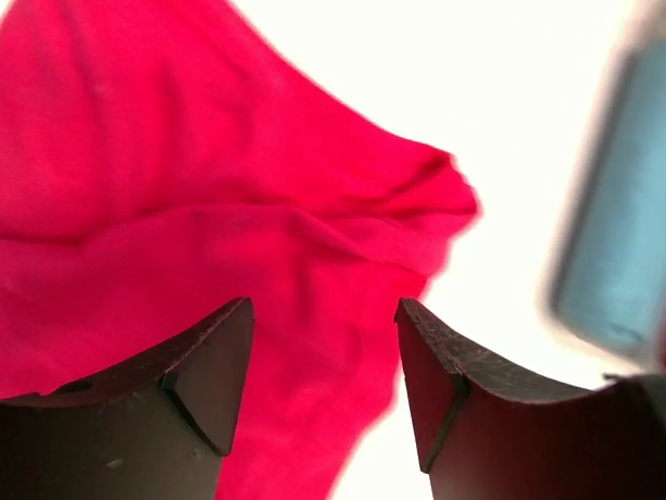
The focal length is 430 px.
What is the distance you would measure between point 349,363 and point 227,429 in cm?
11.0

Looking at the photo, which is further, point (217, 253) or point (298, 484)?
point (298, 484)

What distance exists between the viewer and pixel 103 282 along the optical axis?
16.4cm

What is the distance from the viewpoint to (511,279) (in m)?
0.283

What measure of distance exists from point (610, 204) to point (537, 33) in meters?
0.121

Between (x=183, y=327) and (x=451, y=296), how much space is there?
0.514 feet

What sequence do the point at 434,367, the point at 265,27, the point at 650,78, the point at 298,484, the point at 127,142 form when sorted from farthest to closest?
the point at 650,78 > the point at 298,484 > the point at 265,27 > the point at 127,142 > the point at 434,367

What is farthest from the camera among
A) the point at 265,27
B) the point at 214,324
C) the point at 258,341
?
the point at 258,341

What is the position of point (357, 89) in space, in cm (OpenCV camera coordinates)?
(1.2, -7.6, 20.4)

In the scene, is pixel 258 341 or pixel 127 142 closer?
pixel 127 142

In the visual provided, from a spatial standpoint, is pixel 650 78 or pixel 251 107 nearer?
pixel 251 107

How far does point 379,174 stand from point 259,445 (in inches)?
5.77

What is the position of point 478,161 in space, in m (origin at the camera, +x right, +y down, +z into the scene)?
(0.086, -0.052, 0.249)

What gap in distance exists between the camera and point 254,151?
0.594ft

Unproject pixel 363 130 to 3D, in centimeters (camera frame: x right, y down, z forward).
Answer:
(1.5, -5.7, 20.3)

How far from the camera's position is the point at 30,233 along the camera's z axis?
15.2 cm

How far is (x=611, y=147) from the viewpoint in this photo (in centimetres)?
28.6

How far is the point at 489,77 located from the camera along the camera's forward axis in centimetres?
24.2

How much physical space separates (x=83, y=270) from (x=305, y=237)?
91 mm

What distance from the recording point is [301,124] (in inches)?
7.42

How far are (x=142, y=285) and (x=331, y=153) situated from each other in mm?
100

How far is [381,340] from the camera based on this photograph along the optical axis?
9.14 inches

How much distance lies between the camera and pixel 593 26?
27.4cm
